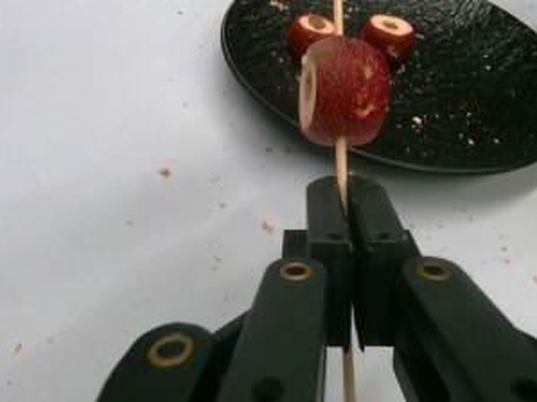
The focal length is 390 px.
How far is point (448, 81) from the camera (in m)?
0.237
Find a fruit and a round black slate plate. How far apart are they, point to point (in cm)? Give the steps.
Fruit: at (345, 83), depth ≈ 8.3 cm
Round black slate plate: at (482, 115), depth ≈ 21.5 cm
Gap across the image ≈ 9.2 cm
Depth gap = 21.5 - 8.3 = 13.2 cm
Distance = √(gap across the image² + depth gap²) = √(9.2² + 13.2²) = 16.1 cm
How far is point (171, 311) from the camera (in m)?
0.139
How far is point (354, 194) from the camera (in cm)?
9.1
